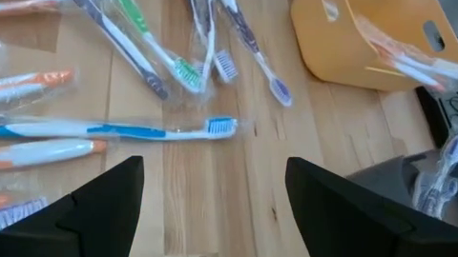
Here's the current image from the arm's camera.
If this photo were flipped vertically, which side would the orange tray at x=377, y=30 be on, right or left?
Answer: right
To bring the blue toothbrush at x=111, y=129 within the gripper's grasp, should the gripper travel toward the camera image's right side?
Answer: no
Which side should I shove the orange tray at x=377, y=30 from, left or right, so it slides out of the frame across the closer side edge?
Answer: left
